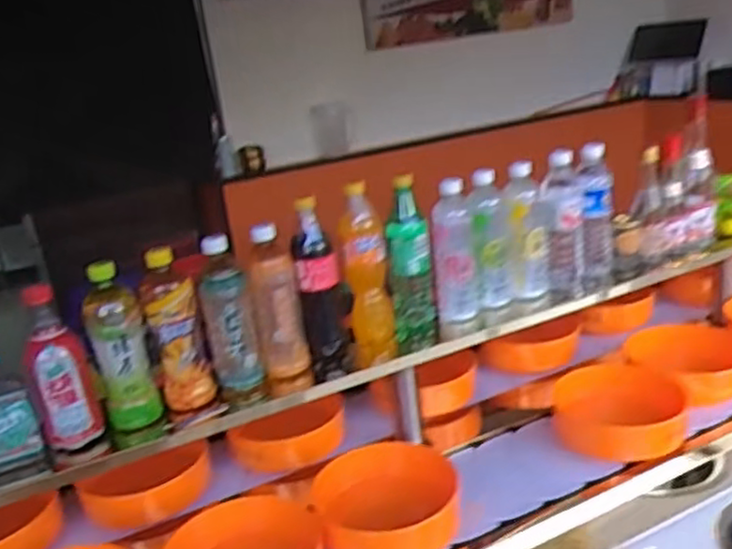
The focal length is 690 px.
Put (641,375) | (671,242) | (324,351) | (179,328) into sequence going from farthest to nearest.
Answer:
(671,242), (641,375), (324,351), (179,328)

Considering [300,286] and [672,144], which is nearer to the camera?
[300,286]

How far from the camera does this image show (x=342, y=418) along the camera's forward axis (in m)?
1.17

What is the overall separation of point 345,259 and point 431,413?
0.37 m

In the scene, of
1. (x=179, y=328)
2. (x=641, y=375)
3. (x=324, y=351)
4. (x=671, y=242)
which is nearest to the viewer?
(x=179, y=328)

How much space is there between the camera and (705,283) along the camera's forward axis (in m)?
1.47

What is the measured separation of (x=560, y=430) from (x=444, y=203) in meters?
0.40

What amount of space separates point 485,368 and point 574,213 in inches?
12.93

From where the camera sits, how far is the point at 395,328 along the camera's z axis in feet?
3.52

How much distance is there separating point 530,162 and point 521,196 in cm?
5.6

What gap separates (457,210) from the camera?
1.04 metres

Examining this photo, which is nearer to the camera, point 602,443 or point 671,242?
point 602,443

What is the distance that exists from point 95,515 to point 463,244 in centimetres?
73.7

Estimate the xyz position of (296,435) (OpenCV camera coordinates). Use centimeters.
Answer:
(-11.5, 26.7, 114.6)

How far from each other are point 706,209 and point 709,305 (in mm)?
300

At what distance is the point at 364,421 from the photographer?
1203 mm

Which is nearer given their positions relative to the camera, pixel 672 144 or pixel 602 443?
pixel 602 443

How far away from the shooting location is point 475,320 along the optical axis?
1121mm

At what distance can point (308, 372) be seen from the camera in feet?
3.31

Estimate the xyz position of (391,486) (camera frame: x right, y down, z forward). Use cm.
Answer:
(3.6, 30.3, 98.6)

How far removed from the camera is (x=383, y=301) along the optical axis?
105.8cm

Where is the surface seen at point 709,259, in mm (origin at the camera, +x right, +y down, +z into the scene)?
(656, -29, 1318)

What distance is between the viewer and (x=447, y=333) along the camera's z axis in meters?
1.11
